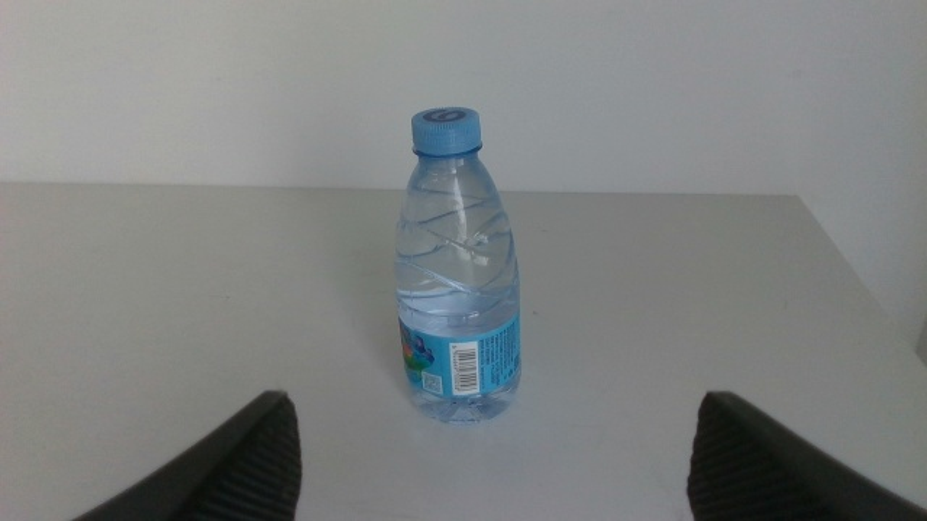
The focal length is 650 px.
For the bottle at 455,245, what's the left/right correction for the gripper? left 1.0 centimeters
how far forward along the approach axis is the bottle at 455,245 relative to the finger tips 19.7 centimeters
